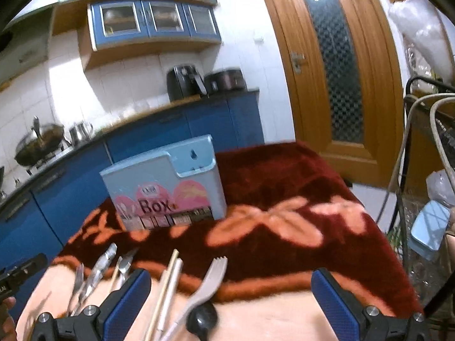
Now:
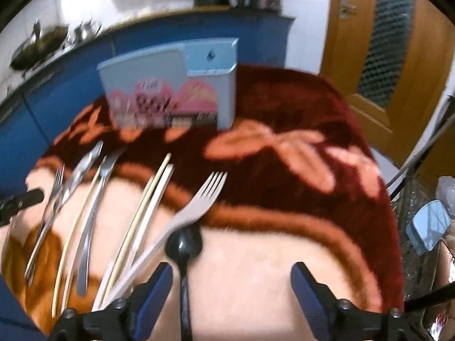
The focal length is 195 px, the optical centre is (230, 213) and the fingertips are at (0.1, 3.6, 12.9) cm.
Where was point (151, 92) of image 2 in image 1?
[150, 196]
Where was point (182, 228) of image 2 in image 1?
[198, 306]
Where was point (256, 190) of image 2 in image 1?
[255, 265]
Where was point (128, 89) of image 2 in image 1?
[130, 195]
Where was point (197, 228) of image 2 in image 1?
[210, 305]
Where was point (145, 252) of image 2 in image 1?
[168, 330]
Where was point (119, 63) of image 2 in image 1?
[119, 171]
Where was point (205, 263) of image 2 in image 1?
[222, 331]
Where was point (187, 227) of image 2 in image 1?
[202, 304]
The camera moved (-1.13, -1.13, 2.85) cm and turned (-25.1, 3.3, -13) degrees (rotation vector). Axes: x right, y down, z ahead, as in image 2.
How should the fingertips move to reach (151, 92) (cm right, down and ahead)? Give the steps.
Match in image 1: (150, 196)
Lens distortion: too large to triangulate
Depth ≈ 19.4 cm
Right of the camera ≈ -9.9 cm
Down from the camera ≈ -15.1 cm
Offset = (right, down, depth) − fingertips = (-9.9, -15.1, 19.4) − (0.1, 3.6, 12.9) = (-10.0, -18.7, 6.5) cm
Would the fingertips close on that exact spot? no
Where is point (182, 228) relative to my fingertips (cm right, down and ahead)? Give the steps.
Match in image 1: (198, 306)
Lens distortion: too large to triangulate
Depth ≈ 14.4 cm
Right of the camera = (x − centre x) × depth / focal length = (182 − 230) × 14.4 / 195 = -3.5 cm
Down from the camera = (y − centre y) × depth / focal length = (228 − 213) × 14.4 / 195 = 1.1 cm
Offset = (right, down, depth) − fingertips = (-3.5, 1.1, 14.4) − (0.1, 3.6, 12.9) = (-3.6, -2.5, 1.5) cm
Would the fingertips close on that exact spot? no
